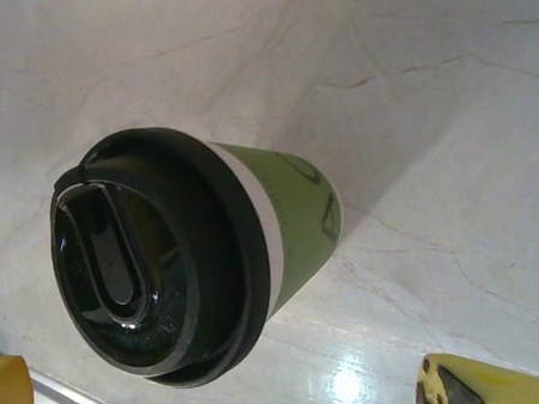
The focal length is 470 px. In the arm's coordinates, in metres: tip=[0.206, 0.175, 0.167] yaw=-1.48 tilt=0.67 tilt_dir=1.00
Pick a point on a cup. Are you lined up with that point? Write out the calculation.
Cup: pixel (185, 237)
Going straight down, the gripper lands at: (395, 253)
Offset right in the image: about -0.029 m
Offset up in the image: about 0.023 m
Image right, in the arm's axes = (cos(yaw), sin(yaw)) = (cos(-1.48), sin(-1.48)) = (0.091, -0.996)
Image up, in the arm's axes = (-sin(yaw), cos(yaw)) = (0.996, 0.091)
Move = offset right * image right + offset up * image up = -0.029 * (0.091, -0.996) + 0.023 * (0.996, 0.091) = (0.020, 0.031) m
Target = tip + move = (0.206, 0.175) + (0.020, 0.031) = (0.226, 0.206) m
Distance to move = sqrt(0.020^2 + 0.031^2) = 0.037 m
Lined up (within 0.02 m)? 0.037 >= 0.02, so no
